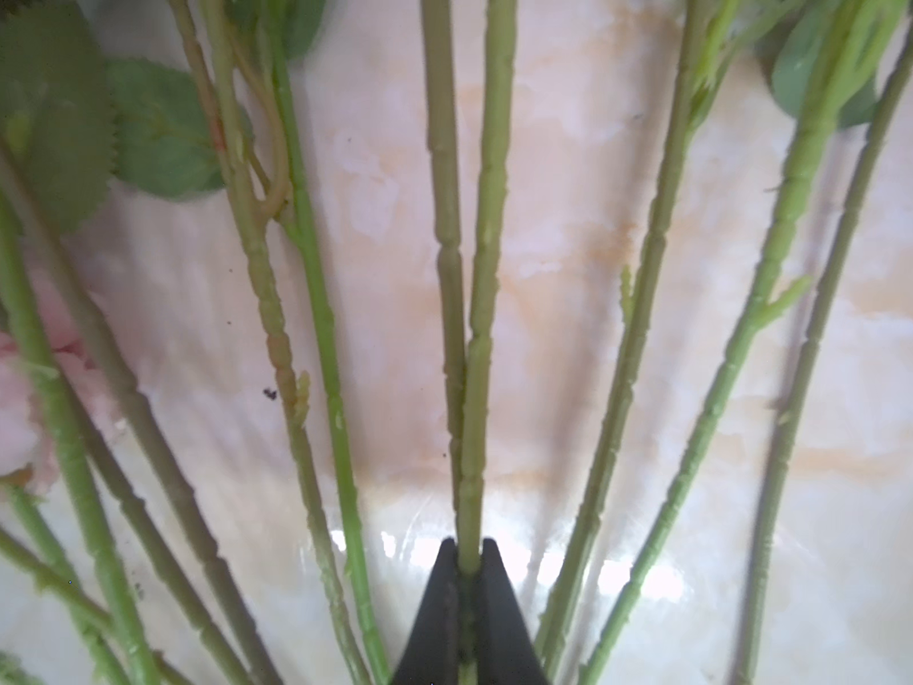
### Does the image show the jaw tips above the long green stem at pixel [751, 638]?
yes

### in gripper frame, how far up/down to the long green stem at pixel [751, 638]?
5.5 centimetres down

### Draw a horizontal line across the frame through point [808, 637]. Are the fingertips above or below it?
above

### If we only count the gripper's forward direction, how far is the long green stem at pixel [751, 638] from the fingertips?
1.2 centimetres

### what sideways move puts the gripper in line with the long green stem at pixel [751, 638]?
9.8 centimetres to the right

